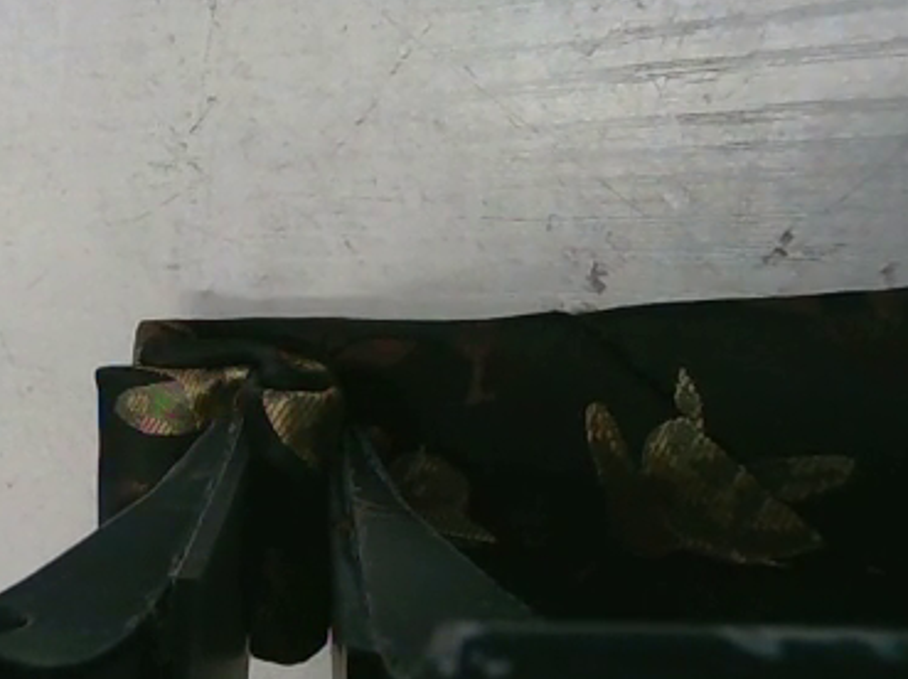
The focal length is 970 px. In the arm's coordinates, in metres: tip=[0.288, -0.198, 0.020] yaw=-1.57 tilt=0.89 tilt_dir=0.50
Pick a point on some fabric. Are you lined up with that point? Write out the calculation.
Fabric: at (882, 456)
Where the gripper would land if lowered vertically: (329, 428)
Error right in the picture ≈ 0.078 m
Error up in the picture ≈ 0.009 m (measured in the arm's xy plane; from this camera angle, the point appears below the landing spot)
Picture right, in the arm's axes = (cos(yaw), sin(yaw)) = (cos(-1.57), sin(-1.57)) = (0.001, -1.000)
Picture up, in the arm's axes = (-sin(yaw), cos(yaw)) = (1.000, 0.001)
Move = error right * picture right + error up * picture up = 0.078 * (0.001, -1.000) + 0.009 * (1.000, 0.001) = (0.009, -0.078) m
New position = tip + move = (0.288, -0.198) + (0.009, -0.078) = (0.297, -0.276) m
Distance to move = sqrt(0.009^2 + (-0.078)^2) = 0.079 m
Lined up (within 0.02 m)? 0.079 >= 0.02, so no
